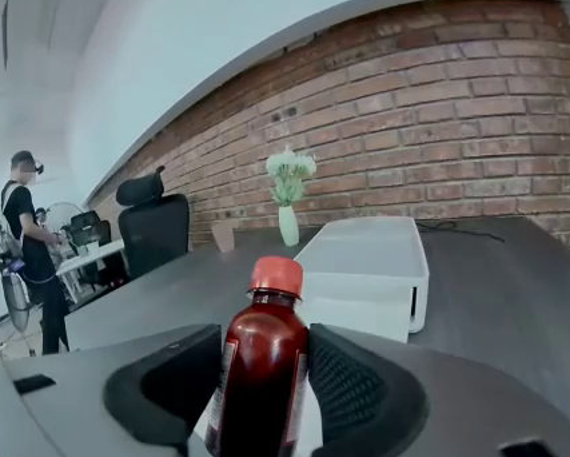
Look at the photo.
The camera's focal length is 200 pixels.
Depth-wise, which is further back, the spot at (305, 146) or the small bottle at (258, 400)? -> The spot at (305, 146).
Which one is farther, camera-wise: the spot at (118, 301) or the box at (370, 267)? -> The spot at (118, 301).
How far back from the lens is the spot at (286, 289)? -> 11.1 centimetres.
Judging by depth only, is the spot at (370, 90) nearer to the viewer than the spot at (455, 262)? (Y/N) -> N.
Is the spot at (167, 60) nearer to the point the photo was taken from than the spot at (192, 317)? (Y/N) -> N.
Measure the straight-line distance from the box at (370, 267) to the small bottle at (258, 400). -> 23.8 centimetres.
